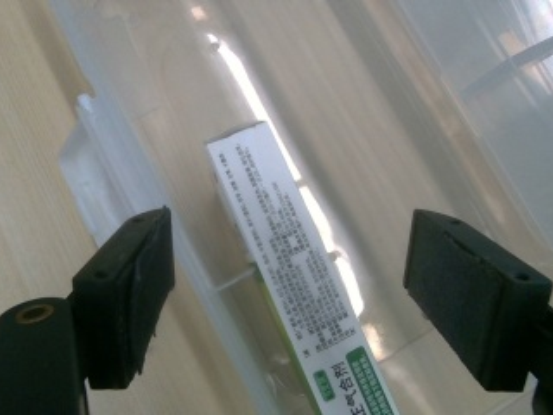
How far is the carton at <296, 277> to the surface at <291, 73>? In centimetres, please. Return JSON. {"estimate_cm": 17.1}
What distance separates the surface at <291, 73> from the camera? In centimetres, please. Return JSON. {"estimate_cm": 26.6}
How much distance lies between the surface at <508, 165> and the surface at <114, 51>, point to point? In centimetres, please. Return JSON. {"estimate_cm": 29.0}
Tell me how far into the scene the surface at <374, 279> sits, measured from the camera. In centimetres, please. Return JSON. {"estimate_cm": 25.3}
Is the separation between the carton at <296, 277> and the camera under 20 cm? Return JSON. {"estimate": true}
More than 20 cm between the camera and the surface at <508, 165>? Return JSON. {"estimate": true}
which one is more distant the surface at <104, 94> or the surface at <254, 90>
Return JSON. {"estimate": "surface at <254, 90>"}
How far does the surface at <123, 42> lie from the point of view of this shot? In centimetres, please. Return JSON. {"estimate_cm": 25.3}
